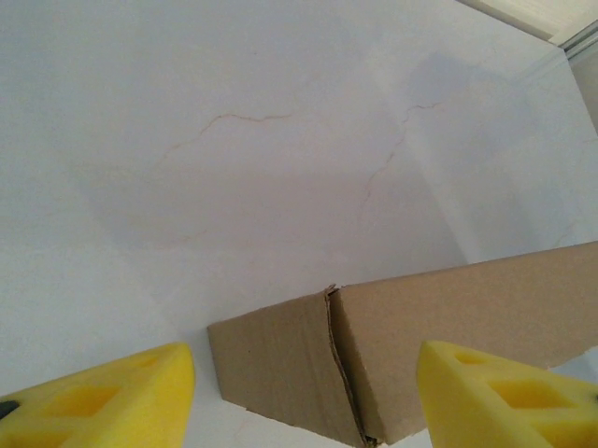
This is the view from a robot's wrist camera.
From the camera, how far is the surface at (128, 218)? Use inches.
10.0 inches
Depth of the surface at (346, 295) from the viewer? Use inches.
5.3 inches
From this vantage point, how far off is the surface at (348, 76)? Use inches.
16.0 inches
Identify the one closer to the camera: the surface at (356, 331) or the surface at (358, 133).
the surface at (356, 331)
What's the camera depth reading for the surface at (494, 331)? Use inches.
6.4 inches
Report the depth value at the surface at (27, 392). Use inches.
2.7 inches
